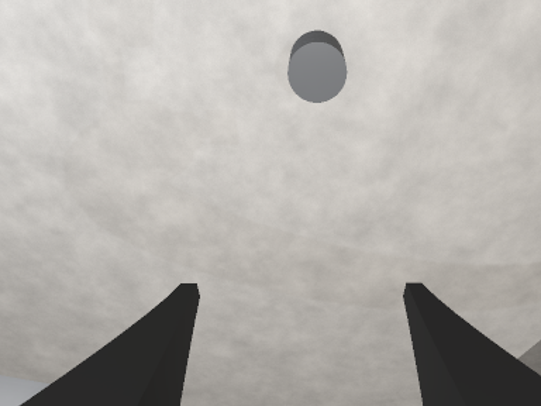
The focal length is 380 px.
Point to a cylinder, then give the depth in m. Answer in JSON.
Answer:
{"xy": [317, 66], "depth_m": 0.347}

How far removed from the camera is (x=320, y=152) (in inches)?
17.64

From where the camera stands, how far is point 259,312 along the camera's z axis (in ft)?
2.05

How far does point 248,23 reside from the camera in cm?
37.6

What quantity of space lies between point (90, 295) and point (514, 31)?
2.199 ft

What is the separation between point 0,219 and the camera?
0.55m

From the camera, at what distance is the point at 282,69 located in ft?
1.31

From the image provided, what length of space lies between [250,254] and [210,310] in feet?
0.49

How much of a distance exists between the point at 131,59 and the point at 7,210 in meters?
0.29

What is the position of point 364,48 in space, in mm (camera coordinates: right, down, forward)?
(94, -153, 378)

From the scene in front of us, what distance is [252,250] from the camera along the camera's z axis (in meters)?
0.55

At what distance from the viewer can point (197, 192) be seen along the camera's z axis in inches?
19.56

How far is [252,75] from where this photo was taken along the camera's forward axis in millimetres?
405

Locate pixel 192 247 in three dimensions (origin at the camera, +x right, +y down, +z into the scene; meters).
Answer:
(-0.111, 0.064, 0.553)

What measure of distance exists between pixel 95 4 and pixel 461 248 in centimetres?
51.7

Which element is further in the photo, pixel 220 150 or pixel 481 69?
pixel 220 150
